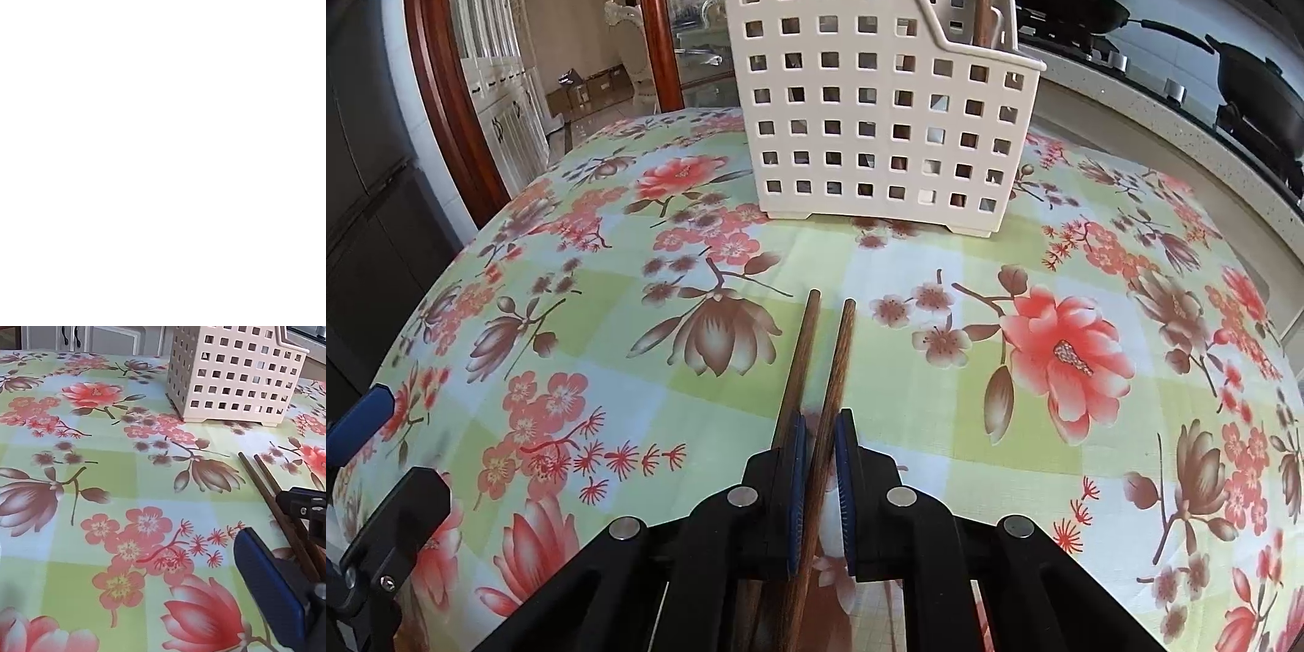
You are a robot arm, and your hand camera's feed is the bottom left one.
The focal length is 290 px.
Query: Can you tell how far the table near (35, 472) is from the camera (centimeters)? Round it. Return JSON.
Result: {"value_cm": 21}
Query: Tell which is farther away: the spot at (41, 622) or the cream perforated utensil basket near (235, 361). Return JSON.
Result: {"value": "cream perforated utensil basket near (235, 361)"}
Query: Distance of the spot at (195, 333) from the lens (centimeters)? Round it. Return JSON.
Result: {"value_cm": 24}
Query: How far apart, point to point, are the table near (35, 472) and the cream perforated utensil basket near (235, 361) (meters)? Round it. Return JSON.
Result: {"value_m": 0.22}
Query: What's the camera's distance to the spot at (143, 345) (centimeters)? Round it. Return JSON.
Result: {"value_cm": 79}
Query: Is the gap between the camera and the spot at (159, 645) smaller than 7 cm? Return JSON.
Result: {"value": false}
